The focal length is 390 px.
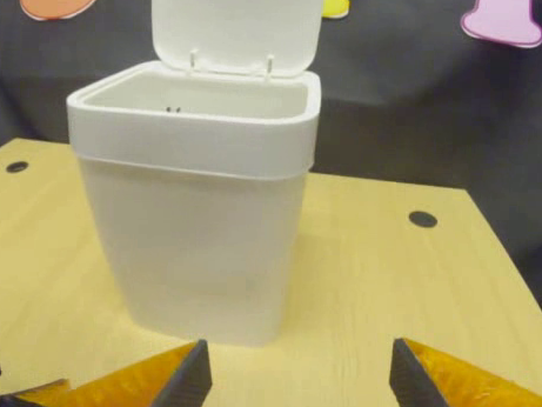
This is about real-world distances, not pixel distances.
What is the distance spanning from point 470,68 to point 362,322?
1.769 feet

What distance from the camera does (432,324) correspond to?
413 mm

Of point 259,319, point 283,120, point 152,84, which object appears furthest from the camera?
point 152,84

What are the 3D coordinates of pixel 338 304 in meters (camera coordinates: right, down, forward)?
(0.081, 0.138, 0.448)

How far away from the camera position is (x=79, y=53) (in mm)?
720

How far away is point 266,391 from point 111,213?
23.7cm

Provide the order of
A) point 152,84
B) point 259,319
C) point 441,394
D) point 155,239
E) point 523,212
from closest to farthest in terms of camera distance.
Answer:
point 441,394
point 155,239
point 259,319
point 152,84
point 523,212

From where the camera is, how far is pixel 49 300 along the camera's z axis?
0.42 m

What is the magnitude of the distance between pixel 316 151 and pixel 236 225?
1.633 ft

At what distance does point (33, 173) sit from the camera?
2.339 ft

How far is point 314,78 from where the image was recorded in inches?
15.33

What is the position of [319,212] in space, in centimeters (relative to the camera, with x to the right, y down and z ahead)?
(8.0, 1.5, 63.5)

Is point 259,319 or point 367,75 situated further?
point 367,75

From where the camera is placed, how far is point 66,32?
2.283 ft

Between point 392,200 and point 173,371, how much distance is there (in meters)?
0.62

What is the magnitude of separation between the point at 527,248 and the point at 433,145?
0.40 meters

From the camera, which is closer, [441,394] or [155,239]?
[441,394]

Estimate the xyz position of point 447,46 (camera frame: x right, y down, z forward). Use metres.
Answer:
(0.309, -0.321, 0.585)

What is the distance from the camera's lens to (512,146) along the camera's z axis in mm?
665

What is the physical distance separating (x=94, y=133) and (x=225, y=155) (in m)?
0.10

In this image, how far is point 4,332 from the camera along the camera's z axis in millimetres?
356

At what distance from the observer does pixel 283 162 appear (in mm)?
249
